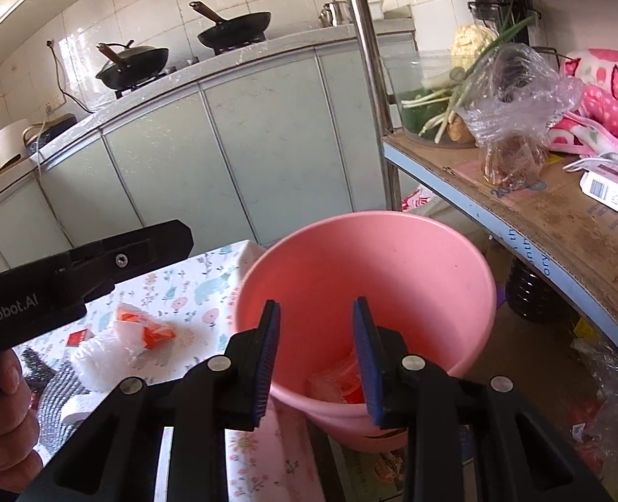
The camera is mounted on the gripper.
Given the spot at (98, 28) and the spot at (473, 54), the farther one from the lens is the spot at (98, 28).
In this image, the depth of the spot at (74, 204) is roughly 0.901m.
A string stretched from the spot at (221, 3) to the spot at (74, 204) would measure 1.154m.
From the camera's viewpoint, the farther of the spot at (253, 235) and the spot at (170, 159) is the spot at (253, 235).
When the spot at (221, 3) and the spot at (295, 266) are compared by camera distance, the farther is the spot at (221, 3).
